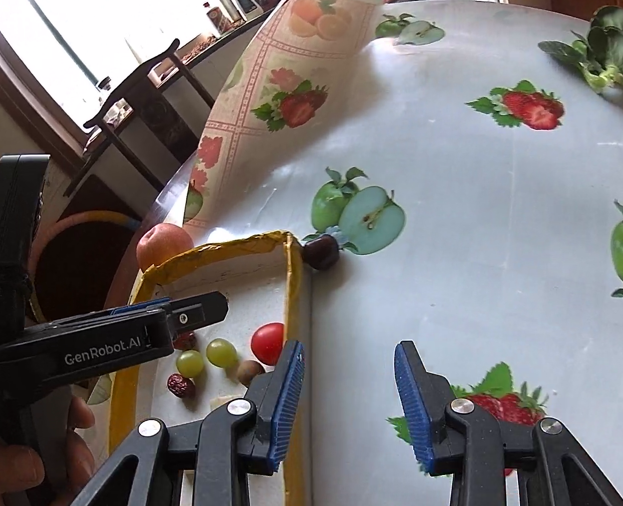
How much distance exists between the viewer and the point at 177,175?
62.1cm

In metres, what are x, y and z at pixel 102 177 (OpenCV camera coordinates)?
(-0.848, -0.312, 1.002)

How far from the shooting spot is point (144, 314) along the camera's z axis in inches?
4.16

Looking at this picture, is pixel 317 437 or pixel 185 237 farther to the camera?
pixel 185 237

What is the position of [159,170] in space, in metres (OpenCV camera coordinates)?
(-0.612, -0.332, 1.090)

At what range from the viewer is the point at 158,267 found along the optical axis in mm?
289

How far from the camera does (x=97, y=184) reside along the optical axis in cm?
100.5

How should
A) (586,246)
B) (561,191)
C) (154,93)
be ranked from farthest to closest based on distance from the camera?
1. (154,93)
2. (561,191)
3. (586,246)

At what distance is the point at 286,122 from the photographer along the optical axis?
344 millimetres

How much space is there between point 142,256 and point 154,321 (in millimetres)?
235

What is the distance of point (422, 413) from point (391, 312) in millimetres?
136

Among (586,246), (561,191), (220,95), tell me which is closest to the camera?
(586,246)

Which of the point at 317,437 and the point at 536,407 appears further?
the point at 317,437

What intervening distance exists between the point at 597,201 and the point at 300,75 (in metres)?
0.351

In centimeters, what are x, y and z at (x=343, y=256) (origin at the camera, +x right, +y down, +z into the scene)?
(2.6, 0.3, 24.8)

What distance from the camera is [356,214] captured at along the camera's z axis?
25.6cm

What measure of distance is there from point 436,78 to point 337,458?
0.345 metres

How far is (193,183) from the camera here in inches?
14.04

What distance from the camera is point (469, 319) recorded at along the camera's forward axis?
0.176 metres

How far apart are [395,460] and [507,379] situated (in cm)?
8.5

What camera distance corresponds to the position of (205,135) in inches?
13.21

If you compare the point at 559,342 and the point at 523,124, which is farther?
the point at 523,124

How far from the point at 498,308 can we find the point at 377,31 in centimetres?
36.6
